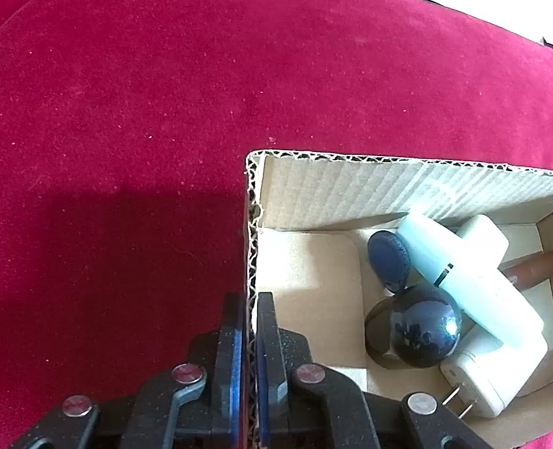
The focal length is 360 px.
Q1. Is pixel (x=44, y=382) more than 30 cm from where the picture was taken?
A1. Nope

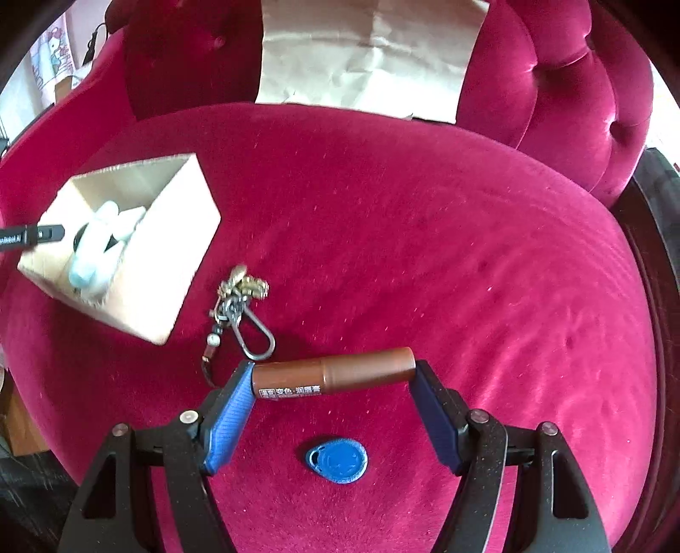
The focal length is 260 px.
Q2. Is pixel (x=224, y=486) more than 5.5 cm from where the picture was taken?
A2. Yep

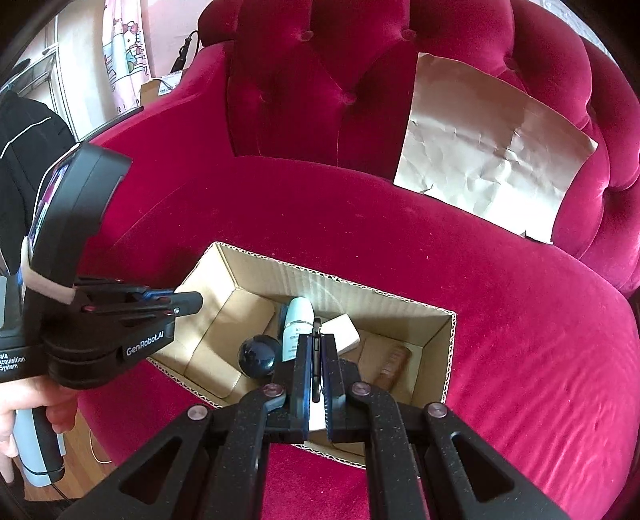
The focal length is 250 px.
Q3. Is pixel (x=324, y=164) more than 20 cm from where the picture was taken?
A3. Yep

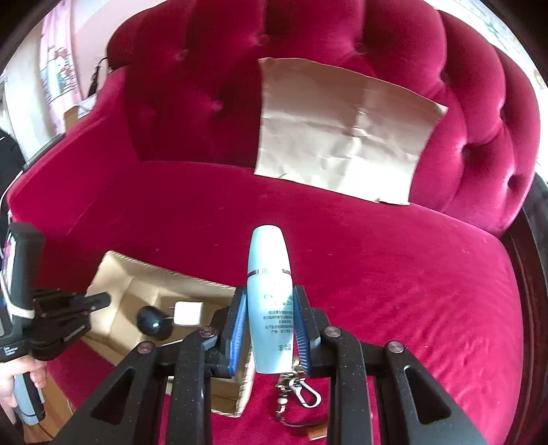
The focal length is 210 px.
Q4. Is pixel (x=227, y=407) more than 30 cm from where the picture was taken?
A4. Nope

